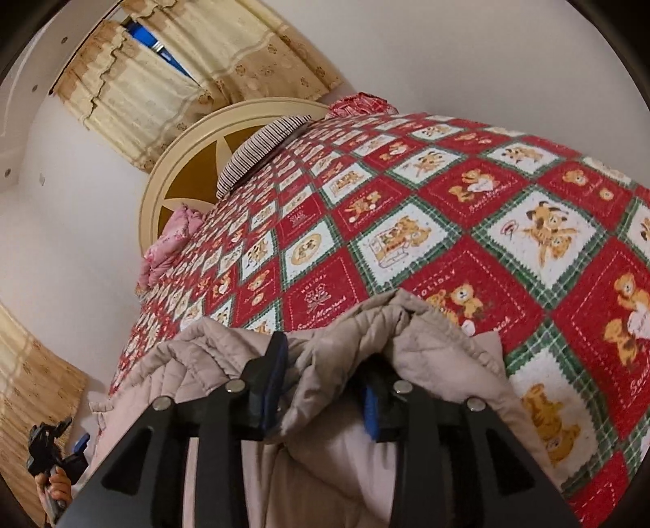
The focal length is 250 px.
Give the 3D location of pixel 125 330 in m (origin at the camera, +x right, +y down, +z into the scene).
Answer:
(-1.681, 0.451, 1.663)

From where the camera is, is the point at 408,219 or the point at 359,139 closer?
the point at 408,219

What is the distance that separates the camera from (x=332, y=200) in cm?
36.2

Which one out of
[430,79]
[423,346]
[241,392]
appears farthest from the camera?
[430,79]

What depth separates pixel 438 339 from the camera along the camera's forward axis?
0.094 meters

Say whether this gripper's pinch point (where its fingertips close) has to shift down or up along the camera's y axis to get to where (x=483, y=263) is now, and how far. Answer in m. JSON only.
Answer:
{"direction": "up", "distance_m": 0.046}

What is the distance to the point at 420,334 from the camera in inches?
3.81

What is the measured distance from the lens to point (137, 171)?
130.0 centimetres

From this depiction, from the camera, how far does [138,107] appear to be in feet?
3.377

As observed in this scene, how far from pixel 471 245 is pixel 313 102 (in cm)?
151.2

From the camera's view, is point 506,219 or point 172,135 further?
point 172,135

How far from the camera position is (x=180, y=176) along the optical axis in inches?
53.41

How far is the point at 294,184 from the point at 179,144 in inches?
48.47

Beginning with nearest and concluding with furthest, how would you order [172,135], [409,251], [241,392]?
[241,392] < [409,251] < [172,135]

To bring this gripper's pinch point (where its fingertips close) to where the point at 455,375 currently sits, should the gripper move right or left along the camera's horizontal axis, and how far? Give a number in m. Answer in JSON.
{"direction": "right", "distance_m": 0.052}

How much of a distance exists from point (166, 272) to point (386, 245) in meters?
1.238

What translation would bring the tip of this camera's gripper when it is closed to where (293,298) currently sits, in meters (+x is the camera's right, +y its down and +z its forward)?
(-0.028, -0.015, 0.138)

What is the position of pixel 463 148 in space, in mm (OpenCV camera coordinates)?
(181, -163, 242)

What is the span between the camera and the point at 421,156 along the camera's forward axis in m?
0.286

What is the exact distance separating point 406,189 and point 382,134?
27.8 centimetres

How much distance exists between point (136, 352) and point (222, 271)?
0.494 m

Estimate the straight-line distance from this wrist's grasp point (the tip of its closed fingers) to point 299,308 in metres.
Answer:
0.122

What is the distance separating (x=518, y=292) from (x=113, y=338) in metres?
2.352

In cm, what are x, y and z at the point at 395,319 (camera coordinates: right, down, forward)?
(3.3, 1.8, 10.3)

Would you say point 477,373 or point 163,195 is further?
point 163,195

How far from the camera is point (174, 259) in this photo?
117.8cm

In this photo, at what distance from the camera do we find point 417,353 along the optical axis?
93mm
